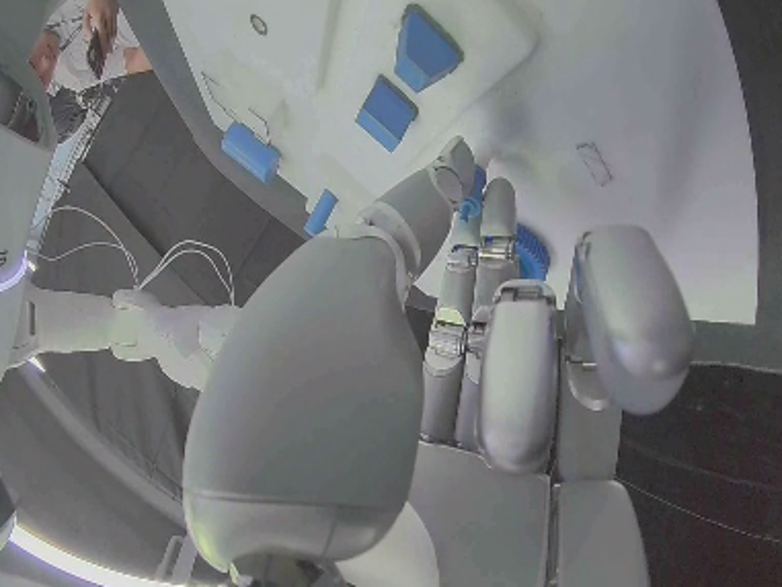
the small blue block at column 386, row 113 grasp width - 2 centimeters
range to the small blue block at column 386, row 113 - 11 centimeters
